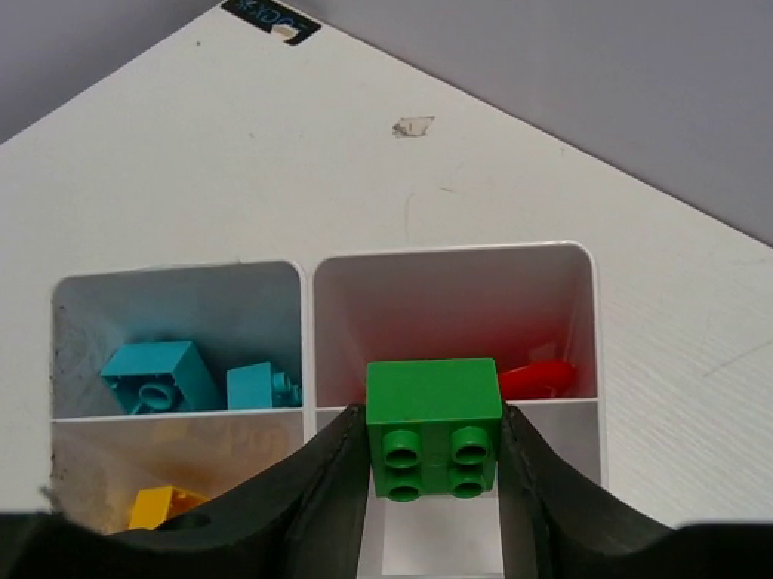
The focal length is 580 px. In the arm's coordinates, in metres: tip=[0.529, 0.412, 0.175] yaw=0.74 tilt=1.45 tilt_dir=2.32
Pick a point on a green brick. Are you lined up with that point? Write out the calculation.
Green brick: at (434, 412)
Where the gripper would land if lowered vertically: (435, 419)
Offset right in the image ≈ 0.002 m
Offset up in the image ≈ -0.006 m
Image right, in the arm's axes = (cos(yaw), sin(yaw)) = (cos(0.74), sin(0.74)) = (0.738, 0.674)
Image up, in the arm's axes = (-sin(yaw), cos(yaw)) = (-0.674, 0.738)
Move = offset right × image right + offset up × image up = 0.002 × (0.738, 0.674) + (-0.006) × (-0.674, 0.738) = (0.006, -0.003) m
Goal = tip + move = (0.529, 0.412) + (0.006, -0.003) = (0.535, 0.409) m
Length of the move = √(0.006² + (-0.003)²) = 0.007 m
Lined up (within 0.02 m)? 0.007 < 0.02, so yes
